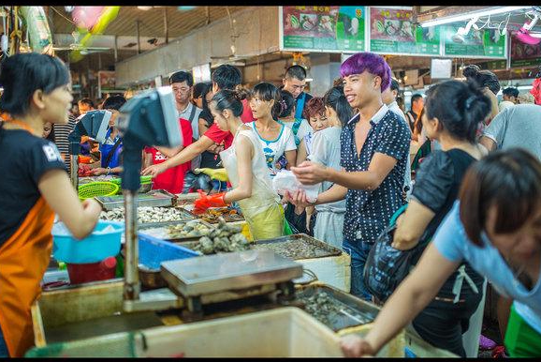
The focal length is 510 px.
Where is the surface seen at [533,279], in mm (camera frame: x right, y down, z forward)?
(808, 301, 1580)

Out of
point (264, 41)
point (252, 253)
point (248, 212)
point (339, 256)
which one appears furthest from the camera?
point (264, 41)

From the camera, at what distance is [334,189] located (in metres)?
3.19

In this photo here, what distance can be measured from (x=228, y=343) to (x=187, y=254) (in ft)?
1.88

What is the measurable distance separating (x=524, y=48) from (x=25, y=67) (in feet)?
34.5

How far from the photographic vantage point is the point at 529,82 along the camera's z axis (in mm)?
11131

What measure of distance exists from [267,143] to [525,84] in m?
9.09

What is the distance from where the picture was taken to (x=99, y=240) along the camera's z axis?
6.93 ft

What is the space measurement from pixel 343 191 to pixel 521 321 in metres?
1.55

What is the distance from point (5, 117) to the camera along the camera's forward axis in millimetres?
2018

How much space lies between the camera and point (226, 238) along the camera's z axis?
8.10ft

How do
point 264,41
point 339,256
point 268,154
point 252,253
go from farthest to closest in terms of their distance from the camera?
point 264,41 → point 268,154 → point 339,256 → point 252,253

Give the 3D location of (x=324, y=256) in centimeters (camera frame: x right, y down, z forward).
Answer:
(28, 40, 269)

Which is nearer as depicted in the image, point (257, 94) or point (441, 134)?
point (441, 134)

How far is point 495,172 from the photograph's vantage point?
141cm

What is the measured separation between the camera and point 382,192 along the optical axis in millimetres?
2976

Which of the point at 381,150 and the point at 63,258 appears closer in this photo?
the point at 63,258

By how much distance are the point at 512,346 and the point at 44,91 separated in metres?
1.96

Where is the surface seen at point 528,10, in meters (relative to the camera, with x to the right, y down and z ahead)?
(2.88, -1.90, 5.74)

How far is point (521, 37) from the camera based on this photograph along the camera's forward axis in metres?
7.36

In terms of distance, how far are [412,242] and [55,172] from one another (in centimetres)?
145

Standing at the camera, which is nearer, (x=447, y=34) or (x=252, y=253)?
(x=252, y=253)

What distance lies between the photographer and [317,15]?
26.4 ft
